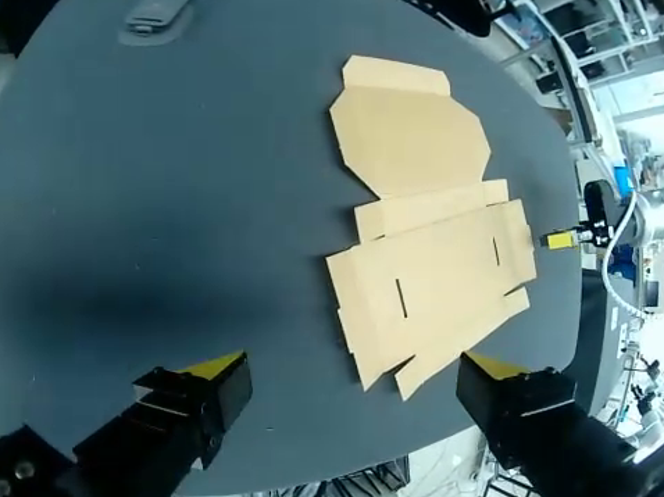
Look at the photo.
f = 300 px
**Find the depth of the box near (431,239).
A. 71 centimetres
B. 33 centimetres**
B. 33 centimetres

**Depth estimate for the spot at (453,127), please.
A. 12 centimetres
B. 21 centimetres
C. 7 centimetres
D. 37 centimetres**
D. 37 centimetres

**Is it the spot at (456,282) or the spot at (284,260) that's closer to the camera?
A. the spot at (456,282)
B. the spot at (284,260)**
B. the spot at (284,260)

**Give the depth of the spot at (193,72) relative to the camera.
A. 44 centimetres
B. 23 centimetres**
B. 23 centimetres

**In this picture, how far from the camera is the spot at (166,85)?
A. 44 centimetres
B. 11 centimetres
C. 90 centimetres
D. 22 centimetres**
D. 22 centimetres

